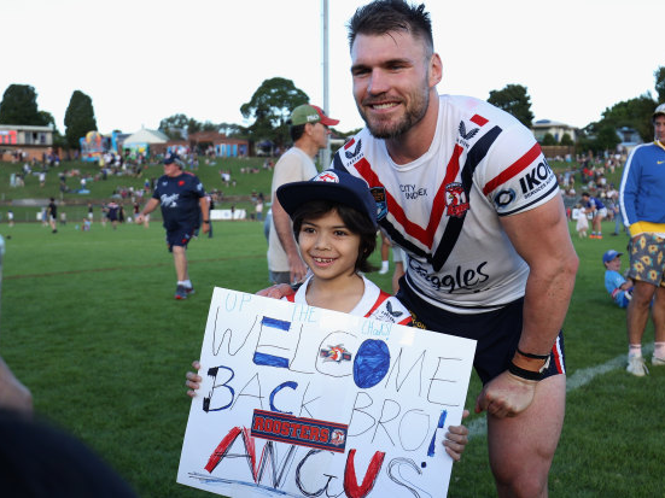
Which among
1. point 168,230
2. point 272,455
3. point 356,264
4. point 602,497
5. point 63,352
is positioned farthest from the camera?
point 168,230

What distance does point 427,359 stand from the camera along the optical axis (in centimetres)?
274

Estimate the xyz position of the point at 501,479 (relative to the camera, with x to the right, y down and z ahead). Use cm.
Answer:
(77, 106, 314)

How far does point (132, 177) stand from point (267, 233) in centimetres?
5956

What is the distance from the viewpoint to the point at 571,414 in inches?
212

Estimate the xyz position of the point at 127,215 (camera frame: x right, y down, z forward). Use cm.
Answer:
(-1535, -253, 5093)

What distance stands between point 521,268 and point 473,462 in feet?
6.13

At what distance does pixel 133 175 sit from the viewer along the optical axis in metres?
66.3

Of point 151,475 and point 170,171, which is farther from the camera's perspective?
point 170,171

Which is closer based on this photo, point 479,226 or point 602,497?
point 479,226

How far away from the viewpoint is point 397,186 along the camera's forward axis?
3.21 m

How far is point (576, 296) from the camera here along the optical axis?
1183 cm

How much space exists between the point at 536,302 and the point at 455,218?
20.1 inches

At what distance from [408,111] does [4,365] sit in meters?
2.19

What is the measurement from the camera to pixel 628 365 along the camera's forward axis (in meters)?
6.73

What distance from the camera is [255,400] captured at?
279 cm

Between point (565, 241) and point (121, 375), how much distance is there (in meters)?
4.95

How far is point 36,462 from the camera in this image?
1.80 ft

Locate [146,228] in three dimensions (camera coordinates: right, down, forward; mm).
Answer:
(-9607, -1061, 35203)

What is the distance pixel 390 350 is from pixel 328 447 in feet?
1.50

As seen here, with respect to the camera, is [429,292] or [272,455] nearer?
[272,455]

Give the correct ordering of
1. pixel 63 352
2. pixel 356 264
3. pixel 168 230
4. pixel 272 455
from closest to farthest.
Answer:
pixel 272 455 < pixel 356 264 < pixel 63 352 < pixel 168 230

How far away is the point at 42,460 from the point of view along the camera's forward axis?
0.55m
